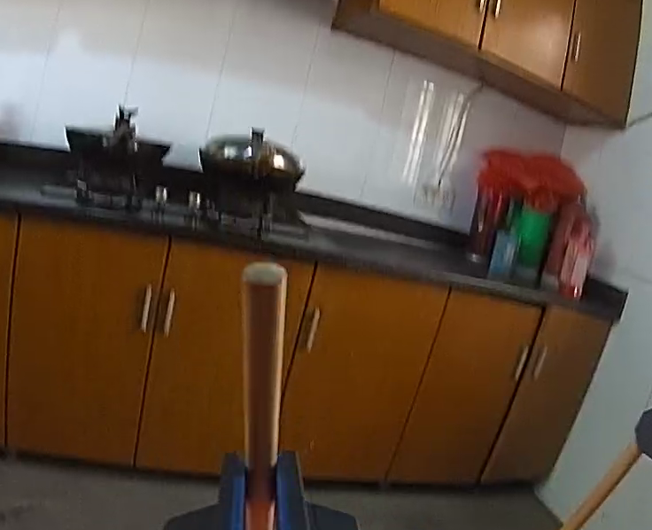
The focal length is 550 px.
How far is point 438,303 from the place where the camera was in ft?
4.994

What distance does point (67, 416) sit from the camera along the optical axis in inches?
50.32

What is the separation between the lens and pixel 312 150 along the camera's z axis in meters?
1.889

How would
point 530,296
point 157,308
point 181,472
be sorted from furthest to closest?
point 530,296 → point 181,472 → point 157,308

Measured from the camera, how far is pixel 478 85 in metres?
2.034

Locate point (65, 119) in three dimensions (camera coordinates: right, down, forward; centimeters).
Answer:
(-83.4, -50.4, 160.7)

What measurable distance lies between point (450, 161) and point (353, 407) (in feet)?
3.469

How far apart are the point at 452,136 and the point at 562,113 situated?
0.492 meters

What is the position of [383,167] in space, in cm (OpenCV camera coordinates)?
(21.4, -35.9, 198.8)

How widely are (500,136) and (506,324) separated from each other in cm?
88.0

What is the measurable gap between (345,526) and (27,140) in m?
1.842

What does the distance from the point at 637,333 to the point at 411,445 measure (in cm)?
89.1

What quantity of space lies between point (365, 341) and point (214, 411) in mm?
452

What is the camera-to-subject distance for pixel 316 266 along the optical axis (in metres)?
1.386

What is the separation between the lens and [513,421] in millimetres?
1725

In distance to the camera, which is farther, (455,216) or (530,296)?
(455,216)

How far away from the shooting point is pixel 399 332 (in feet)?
4.941

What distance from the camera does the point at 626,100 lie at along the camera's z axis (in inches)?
71.91

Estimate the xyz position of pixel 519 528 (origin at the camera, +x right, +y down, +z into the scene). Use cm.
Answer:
(69.9, 88.1, 164.8)

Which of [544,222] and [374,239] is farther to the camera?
[544,222]

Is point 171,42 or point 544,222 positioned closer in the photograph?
point 171,42

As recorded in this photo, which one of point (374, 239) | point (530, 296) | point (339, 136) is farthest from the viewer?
point (339, 136)

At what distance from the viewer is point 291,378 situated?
1.446 metres
